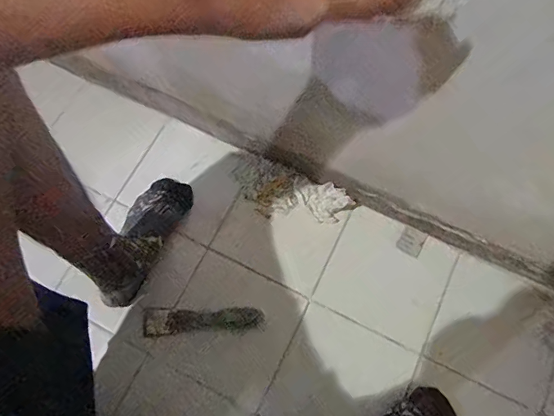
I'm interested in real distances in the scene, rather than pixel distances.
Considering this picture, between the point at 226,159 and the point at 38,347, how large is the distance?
0.454m

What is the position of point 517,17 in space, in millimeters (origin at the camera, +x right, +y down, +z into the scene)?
(180, -143, 313)

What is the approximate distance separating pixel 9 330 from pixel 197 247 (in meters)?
0.346

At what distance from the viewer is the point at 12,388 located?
1.434 ft

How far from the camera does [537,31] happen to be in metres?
0.317

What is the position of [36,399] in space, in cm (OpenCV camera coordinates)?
(-25.8, 20.5, 44.7)

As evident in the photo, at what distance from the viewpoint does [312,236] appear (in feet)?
2.471

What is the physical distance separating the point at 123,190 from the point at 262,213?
280 millimetres

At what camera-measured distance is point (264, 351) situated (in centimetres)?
69.9

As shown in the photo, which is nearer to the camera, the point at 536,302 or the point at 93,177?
the point at 536,302

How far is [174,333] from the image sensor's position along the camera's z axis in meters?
0.707

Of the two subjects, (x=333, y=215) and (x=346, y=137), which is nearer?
(x=346, y=137)

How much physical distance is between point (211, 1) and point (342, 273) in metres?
0.551

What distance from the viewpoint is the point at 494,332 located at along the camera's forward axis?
0.739m

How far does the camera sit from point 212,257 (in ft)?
2.458

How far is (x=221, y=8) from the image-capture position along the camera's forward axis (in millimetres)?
275

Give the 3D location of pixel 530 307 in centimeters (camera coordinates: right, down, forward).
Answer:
(43.4, 17.0, 71.4)

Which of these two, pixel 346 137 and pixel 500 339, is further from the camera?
pixel 500 339

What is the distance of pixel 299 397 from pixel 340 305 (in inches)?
6.44

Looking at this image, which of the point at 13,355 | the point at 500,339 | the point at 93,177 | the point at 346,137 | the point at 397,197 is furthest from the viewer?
the point at 93,177

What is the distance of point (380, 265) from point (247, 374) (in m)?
0.295

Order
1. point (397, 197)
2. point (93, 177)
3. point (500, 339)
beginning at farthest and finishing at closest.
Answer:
point (93, 177), point (500, 339), point (397, 197)

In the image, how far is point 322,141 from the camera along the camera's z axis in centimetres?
60.9
